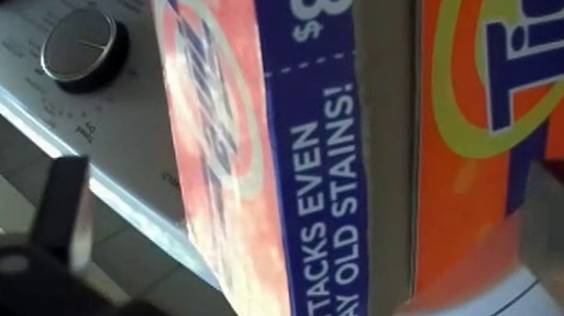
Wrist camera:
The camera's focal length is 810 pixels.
Tell me the distance between the camera and the surface at (524, 296). (Unit: millimeters) Return JSON.
=> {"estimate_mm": 470}
depth of the box near (497, 31)
(Unit: millimeters) Return JSON.
=> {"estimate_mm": 320}
distance camera the surface at (482, 284)
(Unit: millimeters) Return JSON.
=> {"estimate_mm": 443}
Could you check if the surface at (18, 191) is closer to the camera than 500 millimetres? Return JSON.
=> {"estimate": false}
Which is closer to the camera if you compare the surface at (312, 45) and the surface at (130, 188)? Return JSON.
=> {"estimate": "surface at (312, 45)"}
Which is at less depth: the surface at (394, 296) or the surface at (143, 313)? Return JSON.
=> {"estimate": "surface at (143, 313)"}
